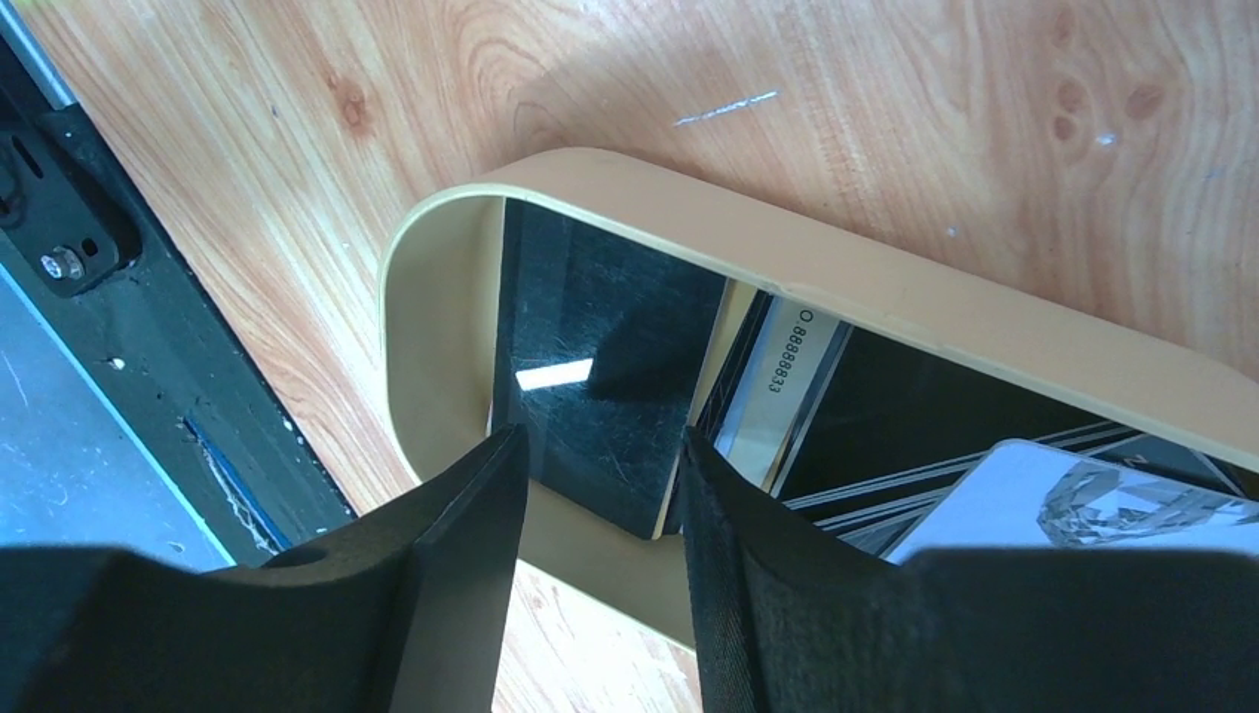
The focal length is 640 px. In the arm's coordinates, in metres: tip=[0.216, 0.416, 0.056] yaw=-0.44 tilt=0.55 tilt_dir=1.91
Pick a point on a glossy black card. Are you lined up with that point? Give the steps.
Glossy black card: pixel (594, 327)
Spot straight below the gripper: (618, 413)
Gap right in the image: about -0.005 m
Gap up in the image: about 0.023 m
Image right, in the arm's axes = (cos(yaw), sin(yaw)) = (cos(-0.44), sin(-0.44)) = (0.905, -0.426)
Image up, in the arm's axes = (-sin(yaw), cos(yaw)) = (0.426, 0.905)
Move = gap right * image right + gap up * image up = -0.005 * (0.905, -0.426) + 0.023 * (0.426, 0.905) = (0.005, 0.023) m
Target = tip + move = (0.216, 0.416) + (0.005, 0.023) = (0.221, 0.439) m
Length of the move = sqrt(0.005^2 + 0.023^2) = 0.024 m
Lined up (within 0.02 m)? 0.024 >= 0.02, so no
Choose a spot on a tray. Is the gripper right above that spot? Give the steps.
Tray: pixel (891, 290)
Spot straight below the gripper: (618, 413)
Gap right in the image: about 0.057 m
Gap up in the image: about 0.044 m
Image right, in the arm's axes = (cos(yaw), sin(yaw)) = (cos(-0.44), sin(-0.44)) = (0.905, -0.426)
Image up, in the arm's axes = (-sin(yaw), cos(yaw)) = (0.426, 0.905)
Move = gap right * image right + gap up * image up = 0.057 * (0.905, -0.426) + 0.044 * (0.426, 0.905) = (0.070, 0.016) m
Target = tip + move = (0.216, 0.416) + (0.070, 0.016) = (0.286, 0.432) m
Length of the move = sqrt(0.070^2 + 0.016^2) = 0.072 m
Lined up (within 0.02 m)? 0.072 >= 0.02, so no
